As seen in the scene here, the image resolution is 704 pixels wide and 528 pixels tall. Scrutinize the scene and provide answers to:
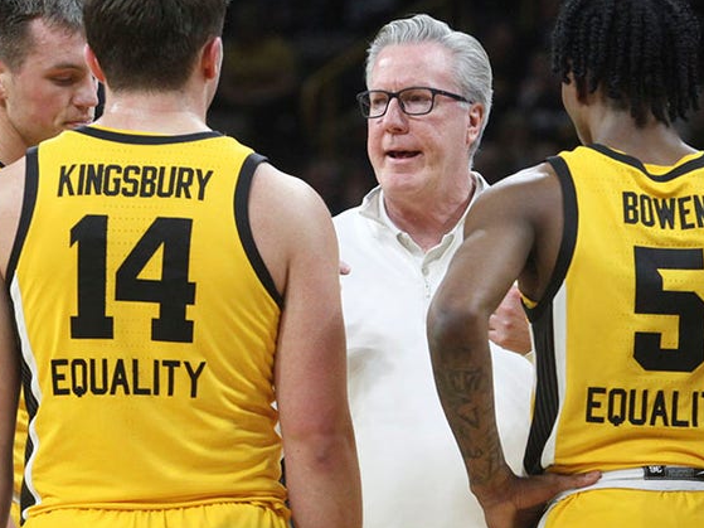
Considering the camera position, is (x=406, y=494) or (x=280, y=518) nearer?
(x=280, y=518)

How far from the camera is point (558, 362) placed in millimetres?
7171

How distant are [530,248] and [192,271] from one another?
777mm

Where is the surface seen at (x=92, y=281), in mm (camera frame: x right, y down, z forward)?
(-524, 36, 6840)

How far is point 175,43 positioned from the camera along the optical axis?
23.4ft

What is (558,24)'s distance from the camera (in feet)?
24.7

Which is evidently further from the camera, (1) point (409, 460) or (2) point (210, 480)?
(1) point (409, 460)

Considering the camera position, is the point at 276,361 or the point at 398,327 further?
the point at 398,327

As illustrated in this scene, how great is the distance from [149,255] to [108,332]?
0.57 feet

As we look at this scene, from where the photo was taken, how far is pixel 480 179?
416 inches

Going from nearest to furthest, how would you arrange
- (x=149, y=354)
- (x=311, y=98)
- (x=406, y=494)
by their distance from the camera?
1. (x=149, y=354)
2. (x=406, y=494)
3. (x=311, y=98)

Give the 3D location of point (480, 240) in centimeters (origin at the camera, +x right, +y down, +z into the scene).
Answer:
(27, -5, 711)

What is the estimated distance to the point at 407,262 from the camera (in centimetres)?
980

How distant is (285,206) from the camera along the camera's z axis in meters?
7.00

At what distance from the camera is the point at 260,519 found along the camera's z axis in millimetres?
6955

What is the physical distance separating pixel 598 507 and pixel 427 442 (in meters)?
2.21

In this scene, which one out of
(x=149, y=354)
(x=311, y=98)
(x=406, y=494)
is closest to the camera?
(x=149, y=354)

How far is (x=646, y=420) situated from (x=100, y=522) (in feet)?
3.90

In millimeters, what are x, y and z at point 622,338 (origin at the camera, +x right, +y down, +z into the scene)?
(567, 156, 7093)

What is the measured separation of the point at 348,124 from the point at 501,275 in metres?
19.6

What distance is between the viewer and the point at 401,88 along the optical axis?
33.6ft

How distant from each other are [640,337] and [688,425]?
8.7 inches

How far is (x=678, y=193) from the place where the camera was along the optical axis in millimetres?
7227
